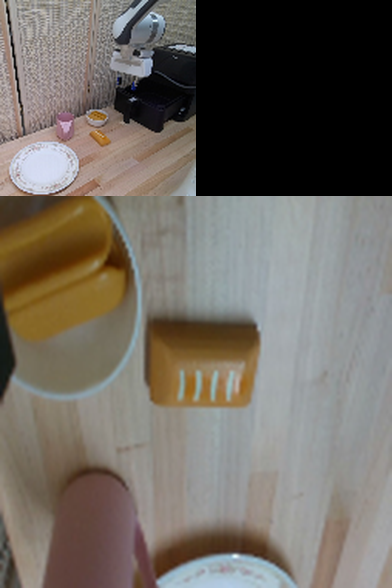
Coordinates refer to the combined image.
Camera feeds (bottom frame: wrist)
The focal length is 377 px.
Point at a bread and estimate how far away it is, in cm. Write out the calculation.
Pixel: (203, 362)
Opposite edges: (148, 362), (255, 362)
Apparent size = 255 − 148 = 107 px
Physical size ≈ 8.9 cm
Depth = focal length × physical size ÷ apparent size = 377 × 8.9 ÷ 107 = 31.4 cm
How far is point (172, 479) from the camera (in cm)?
39.5
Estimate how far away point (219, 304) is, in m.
0.31
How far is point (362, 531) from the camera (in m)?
0.46
